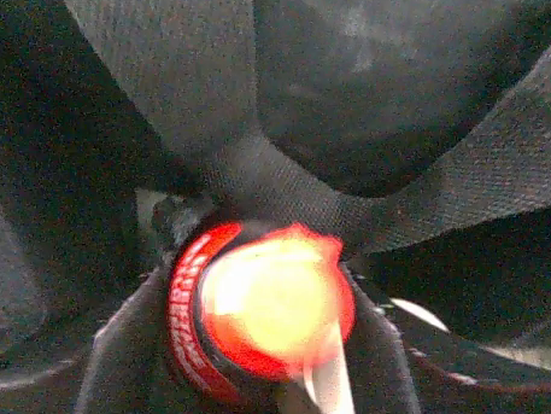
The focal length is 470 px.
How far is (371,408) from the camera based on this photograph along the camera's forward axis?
0.360 ft

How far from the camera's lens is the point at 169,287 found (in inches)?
5.48

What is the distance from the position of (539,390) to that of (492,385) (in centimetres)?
1.2

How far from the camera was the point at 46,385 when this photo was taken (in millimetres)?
67

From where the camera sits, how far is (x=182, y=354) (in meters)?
0.125

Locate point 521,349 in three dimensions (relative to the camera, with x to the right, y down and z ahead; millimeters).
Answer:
(86, 50, 166)

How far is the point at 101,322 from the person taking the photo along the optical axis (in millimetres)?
98

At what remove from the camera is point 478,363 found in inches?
3.00

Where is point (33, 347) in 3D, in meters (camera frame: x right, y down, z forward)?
(-0.045, 0.026, 0.085)

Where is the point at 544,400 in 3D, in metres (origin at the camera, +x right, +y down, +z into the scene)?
(0.026, 0.019, 0.046)

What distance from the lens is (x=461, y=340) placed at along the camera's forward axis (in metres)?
0.091

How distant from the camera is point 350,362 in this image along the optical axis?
13.2 centimetres

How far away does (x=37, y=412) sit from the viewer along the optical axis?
0.064m
